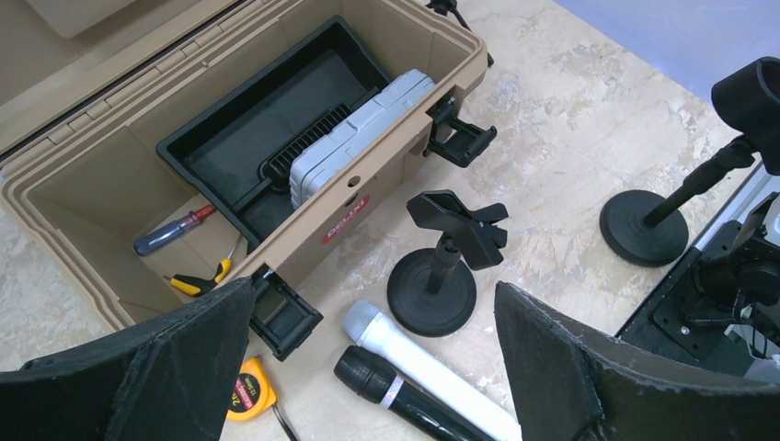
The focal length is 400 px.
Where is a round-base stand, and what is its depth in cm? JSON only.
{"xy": [431, 314], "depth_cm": 46.8}
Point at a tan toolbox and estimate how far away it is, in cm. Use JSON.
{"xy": [93, 190], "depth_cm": 40.3}
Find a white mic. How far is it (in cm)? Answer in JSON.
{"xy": [372, 330], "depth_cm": 42.7}
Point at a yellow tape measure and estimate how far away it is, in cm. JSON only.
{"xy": [253, 399], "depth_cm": 42.1}
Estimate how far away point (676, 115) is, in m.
0.610
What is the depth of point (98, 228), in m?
0.432
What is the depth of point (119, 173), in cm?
41.4
